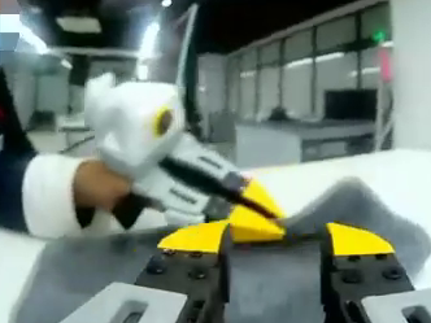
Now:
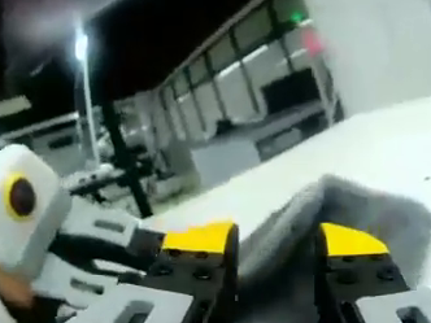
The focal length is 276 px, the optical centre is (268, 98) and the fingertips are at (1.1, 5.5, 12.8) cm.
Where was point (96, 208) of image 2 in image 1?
[199, 147]
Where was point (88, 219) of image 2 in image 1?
[193, 153]
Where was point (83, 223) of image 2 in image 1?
[188, 154]
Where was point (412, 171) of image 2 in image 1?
out of view
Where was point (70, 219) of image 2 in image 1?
[179, 149]
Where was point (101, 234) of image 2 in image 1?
[203, 166]
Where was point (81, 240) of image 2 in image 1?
[184, 166]
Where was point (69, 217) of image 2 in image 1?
[178, 147]
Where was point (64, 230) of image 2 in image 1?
[172, 155]
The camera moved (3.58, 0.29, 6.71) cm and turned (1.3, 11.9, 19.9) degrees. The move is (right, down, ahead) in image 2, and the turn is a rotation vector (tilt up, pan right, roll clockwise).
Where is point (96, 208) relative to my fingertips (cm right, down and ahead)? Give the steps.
Same point in image 1: (199, 147)
Lens distortion: too large to triangulate
Depth ≈ 16.1 cm
Right of the camera ≈ -12.6 cm
Down from the camera ≈ 8.0 cm
Offset = (right, down, depth) - fingertips = (-12.6, 8.0, 16.1) - (1.1, 5.5, 12.8) = (-13.7, 2.5, 3.3) cm
If I closed now, would that point be between the fingertips? no
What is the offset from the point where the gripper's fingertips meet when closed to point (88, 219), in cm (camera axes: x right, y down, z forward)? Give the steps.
Same point in image 1: (193, 153)
Lens distortion: too large to triangulate
Depth ≈ 15.0 cm
Right of the camera ≈ -12.7 cm
Down from the camera ≈ 8.5 cm
Offset = (right, down, depth) - fingertips = (-12.7, 8.5, 15.0) - (1.1, 5.5, 12.8) = (-13.8, 3.0, 2.2) cm
If I closed now, would that point be between the fingertips? no
